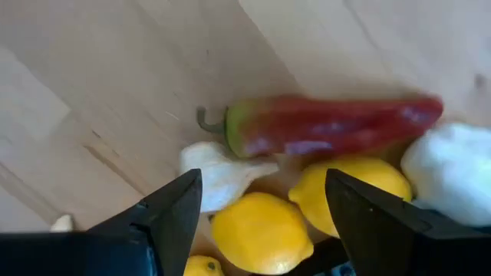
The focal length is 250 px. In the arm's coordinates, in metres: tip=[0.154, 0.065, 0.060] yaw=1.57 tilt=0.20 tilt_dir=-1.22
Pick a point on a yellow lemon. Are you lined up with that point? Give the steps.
Yellow lemon: at (207, 264)
Spot straight below the gripper: (276, 143)
Offset right in the picture ~ -0.051 m
Offset up in the picture ~ -0.119 m
Picture right, in the arm's axes = (cos(yaw), sin(yaw)) = (cos(1.57), sin(1.57)) = (0.001, 1.000)
Picture up, in the arm's axes = (-sin(yaw), cos(yaw)) = (-1.000, 0.001)
Move = offset right * picture right + offset up * picture up = -0.051 * (0.001, 1.000) + (-0.119) * (-1.000, 0.001) = (0.119, -0.051) m
Target = tip + move = (0.154, 0.065) + (0.119, -0.051) = (0.273, 0.014) m
Length of the move = sqrt(0.119**2 + (-0.051)**2) = 0.129 m
Lined up (within 0.02 m)? 0.129 >= 0.02, so no
